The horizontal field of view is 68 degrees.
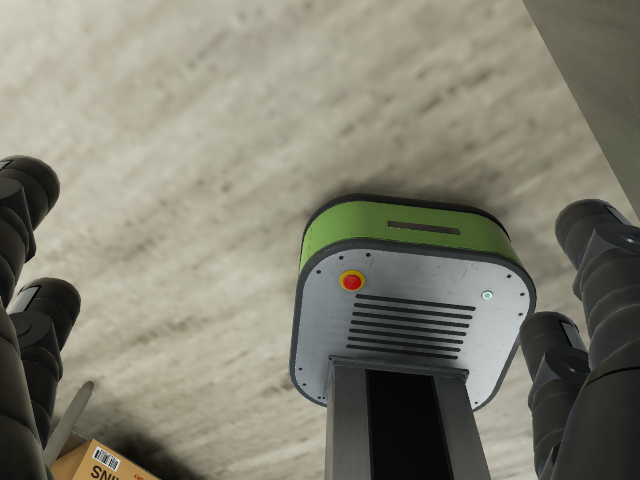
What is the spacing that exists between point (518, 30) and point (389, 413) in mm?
748

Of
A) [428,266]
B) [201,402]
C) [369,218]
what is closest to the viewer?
[428,266]

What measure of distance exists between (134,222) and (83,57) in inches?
14.76

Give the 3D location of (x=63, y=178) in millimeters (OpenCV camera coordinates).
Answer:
(-582, -140, 1077)

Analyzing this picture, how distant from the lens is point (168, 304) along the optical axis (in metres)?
1.26

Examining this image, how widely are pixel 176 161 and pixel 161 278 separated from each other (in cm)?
33.6

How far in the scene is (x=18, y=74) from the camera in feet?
3.14

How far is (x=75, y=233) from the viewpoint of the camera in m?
1.16

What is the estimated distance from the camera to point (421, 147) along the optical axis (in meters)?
1.00

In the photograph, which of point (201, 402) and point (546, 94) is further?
point (201, 402)

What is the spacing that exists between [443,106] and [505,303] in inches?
15.94

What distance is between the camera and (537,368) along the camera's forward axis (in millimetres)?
129

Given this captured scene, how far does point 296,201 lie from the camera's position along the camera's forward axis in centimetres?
108.2

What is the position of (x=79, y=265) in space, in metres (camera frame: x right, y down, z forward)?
(-0.612, 0.065, 1.208)

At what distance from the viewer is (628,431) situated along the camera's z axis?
5.4cm

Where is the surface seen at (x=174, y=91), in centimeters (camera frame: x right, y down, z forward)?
(-29.4, -30.0, 96.0)

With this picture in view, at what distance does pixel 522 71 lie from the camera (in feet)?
2.98

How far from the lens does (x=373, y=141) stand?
99.8 cm

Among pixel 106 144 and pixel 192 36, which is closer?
pixel 192 36

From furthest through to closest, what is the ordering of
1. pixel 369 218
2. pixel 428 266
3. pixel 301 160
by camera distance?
1. pixel 301 160
2. pixel 369 218
3. pixel 428 266

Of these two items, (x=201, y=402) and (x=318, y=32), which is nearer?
(x=318, y=32)

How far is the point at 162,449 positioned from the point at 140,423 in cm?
14.4

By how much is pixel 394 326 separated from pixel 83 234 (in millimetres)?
778
